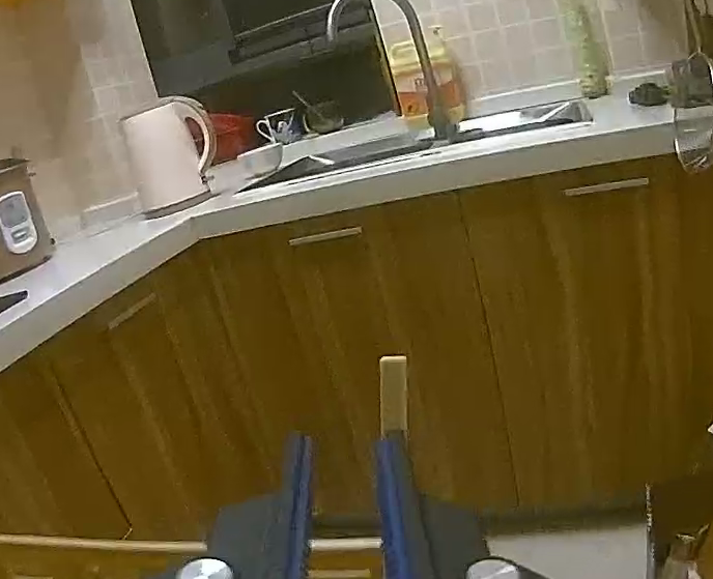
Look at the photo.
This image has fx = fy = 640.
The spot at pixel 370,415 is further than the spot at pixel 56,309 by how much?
Approx. 0.42 metres
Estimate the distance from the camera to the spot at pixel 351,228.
Approx. 1.14 metres
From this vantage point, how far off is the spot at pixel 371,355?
Approx. 1.23 metres
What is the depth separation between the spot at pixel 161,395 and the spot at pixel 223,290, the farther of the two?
Approx. 0.19 metres
